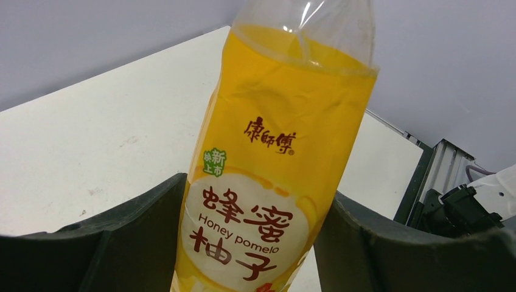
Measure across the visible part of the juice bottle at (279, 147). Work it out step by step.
True span ≈ 5.2 cm
Opposite edges: (202, 126), (344, 166)
Span in the image = sqrt((344 - 202)^2 + (166 - 126)^2) = 148 px
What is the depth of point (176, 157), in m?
0.516
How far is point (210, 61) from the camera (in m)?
0.728
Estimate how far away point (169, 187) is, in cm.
11.6
